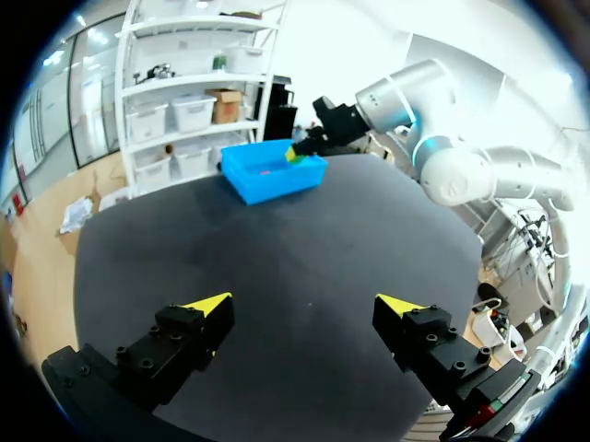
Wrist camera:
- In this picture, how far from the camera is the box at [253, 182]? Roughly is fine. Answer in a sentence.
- The distance between the lens and the box at [253, 182] is 0.37 m.
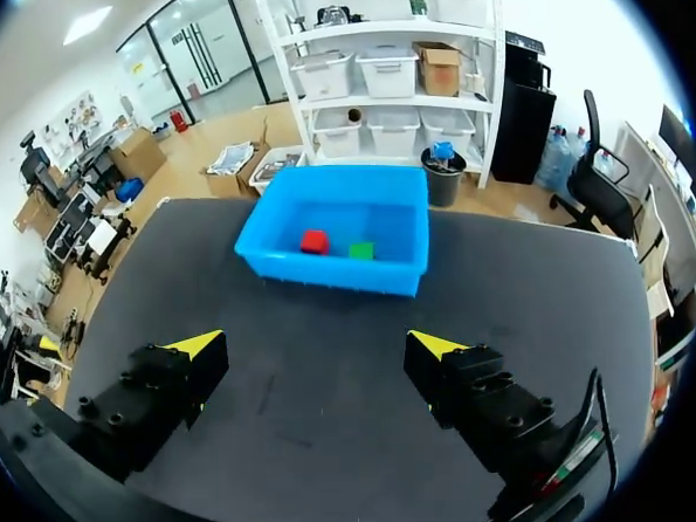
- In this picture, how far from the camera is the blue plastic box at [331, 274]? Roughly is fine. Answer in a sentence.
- The distance between the lens and the blue plastic box at [331, 274] is 0.28 m.
